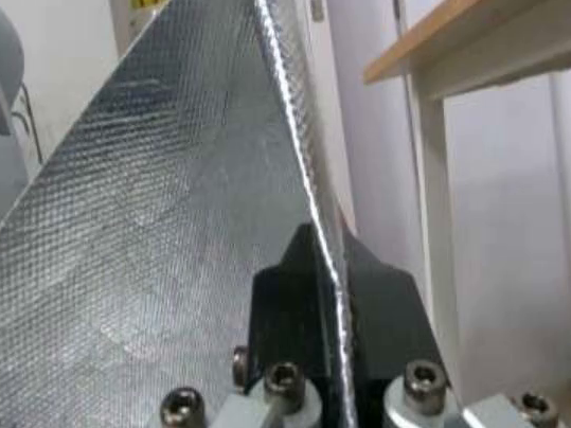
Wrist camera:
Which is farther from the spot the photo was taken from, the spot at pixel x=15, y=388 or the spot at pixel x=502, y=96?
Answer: The spot at pixel x=502, y=96
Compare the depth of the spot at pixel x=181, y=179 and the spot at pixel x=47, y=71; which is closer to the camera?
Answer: The spot at pixel x=181, y=179
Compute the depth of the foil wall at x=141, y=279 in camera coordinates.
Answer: 16.0 cm
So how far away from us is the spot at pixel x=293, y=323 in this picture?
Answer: 10.5 cm
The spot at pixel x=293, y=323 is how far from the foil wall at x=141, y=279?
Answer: 7.2 cm
